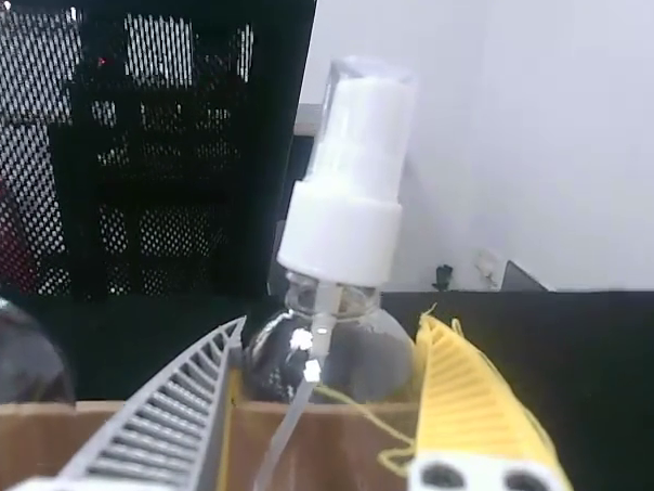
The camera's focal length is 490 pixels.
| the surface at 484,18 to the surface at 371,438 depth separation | 127.8 centimetres |
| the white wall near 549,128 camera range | 116.7 centimetres |
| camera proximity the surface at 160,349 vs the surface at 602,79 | the surface at 160,349 |
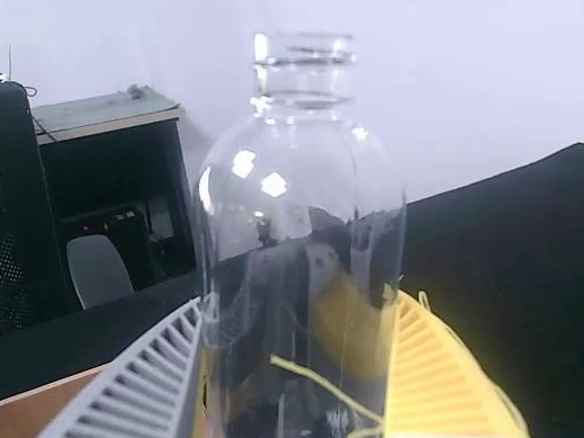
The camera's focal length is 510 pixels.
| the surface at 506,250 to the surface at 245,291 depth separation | 42.8 centimetres |
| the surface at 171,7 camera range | 155.6 centimetres |
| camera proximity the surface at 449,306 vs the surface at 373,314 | the surface at 373,314 |
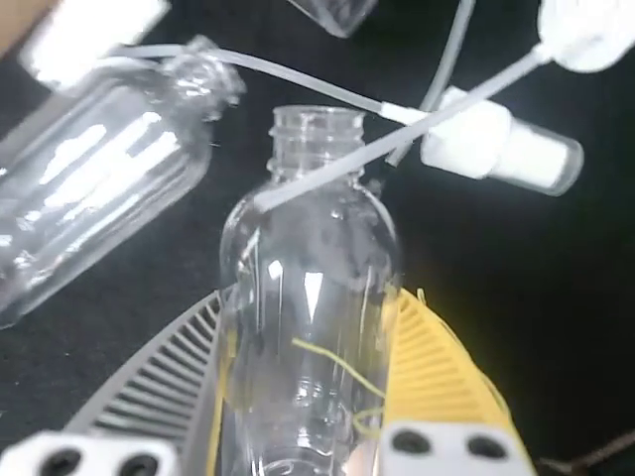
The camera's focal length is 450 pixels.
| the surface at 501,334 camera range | 16.4 centimetres |
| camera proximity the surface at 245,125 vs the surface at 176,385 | the surface at 176,385 |
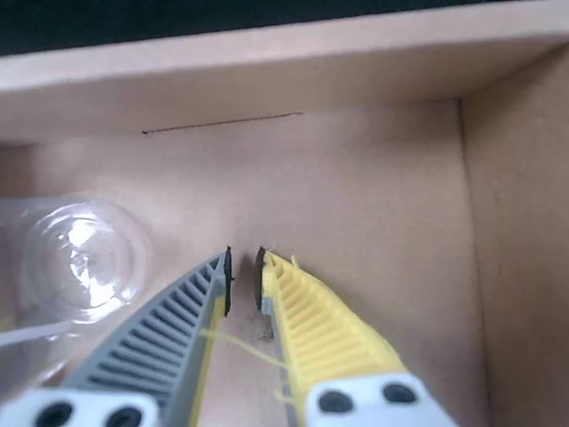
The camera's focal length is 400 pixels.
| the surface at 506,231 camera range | 11.0 centimetres |
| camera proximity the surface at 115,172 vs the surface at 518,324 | the surface at 518,324 |
